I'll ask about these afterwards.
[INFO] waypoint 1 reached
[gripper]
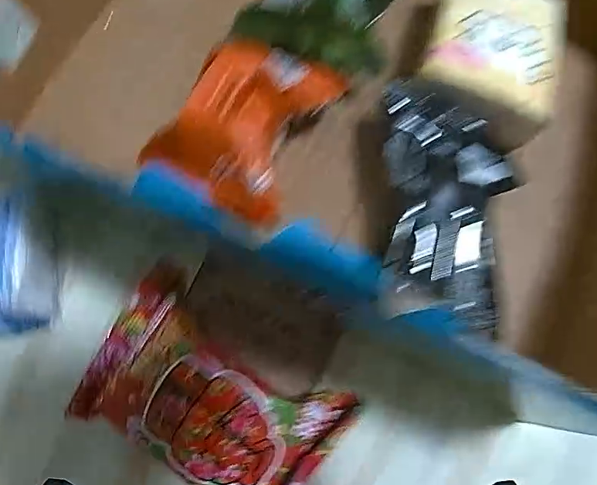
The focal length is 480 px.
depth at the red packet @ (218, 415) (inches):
7
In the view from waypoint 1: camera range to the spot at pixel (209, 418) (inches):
7
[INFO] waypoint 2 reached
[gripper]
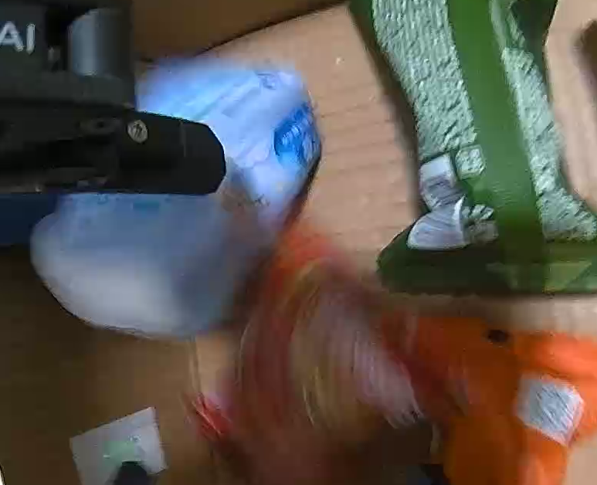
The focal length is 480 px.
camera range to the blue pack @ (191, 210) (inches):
5
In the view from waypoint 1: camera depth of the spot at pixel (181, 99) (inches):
9
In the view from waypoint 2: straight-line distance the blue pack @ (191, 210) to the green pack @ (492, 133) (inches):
4
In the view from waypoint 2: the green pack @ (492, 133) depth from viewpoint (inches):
5
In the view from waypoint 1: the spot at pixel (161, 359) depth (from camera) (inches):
7
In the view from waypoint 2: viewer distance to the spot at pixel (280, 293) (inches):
7
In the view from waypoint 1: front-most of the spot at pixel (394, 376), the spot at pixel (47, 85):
spot at pixel (394, 376)
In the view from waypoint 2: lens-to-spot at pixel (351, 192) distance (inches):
7
